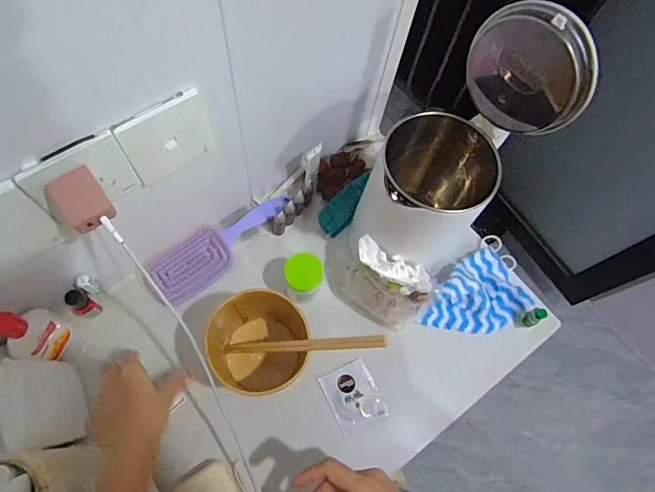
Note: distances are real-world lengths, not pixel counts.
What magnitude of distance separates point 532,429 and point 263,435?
3.678 ft

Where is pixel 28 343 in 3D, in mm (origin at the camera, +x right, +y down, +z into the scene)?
(-347, 113, 465)

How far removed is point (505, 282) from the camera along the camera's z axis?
60.0 centimetres

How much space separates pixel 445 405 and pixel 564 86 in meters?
0.39

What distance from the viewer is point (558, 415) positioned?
4.390ft

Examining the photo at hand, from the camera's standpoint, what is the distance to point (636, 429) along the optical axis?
52.97 inches

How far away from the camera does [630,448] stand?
132.5 centimetres

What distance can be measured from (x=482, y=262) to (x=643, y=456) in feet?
3.88

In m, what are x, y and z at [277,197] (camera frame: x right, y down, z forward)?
(-0.074, -0.071, 0.613)

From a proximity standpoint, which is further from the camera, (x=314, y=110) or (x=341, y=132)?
(x=341, y=132)

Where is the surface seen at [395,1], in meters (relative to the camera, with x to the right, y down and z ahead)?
(0.075, -0.273, 0.475)

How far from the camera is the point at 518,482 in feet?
4.12

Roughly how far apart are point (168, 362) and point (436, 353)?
1.160ft

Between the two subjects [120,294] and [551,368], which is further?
[551,368]

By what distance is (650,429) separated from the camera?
135.4 centimetres

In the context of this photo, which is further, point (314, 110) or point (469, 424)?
point (469, 424)

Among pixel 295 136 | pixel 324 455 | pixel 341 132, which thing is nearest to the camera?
pixel 324 455

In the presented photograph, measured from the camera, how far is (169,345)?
21.27 inches

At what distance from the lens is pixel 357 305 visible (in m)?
0.56

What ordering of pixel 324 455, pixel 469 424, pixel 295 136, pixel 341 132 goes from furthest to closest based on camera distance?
pixel 469 424, pixel 341 132, pixel 295 136, pixel 324 455

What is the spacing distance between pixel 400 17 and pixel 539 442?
1.30 meters

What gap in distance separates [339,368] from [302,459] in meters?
0.12

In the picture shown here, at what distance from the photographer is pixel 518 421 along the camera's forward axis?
4.333 ft
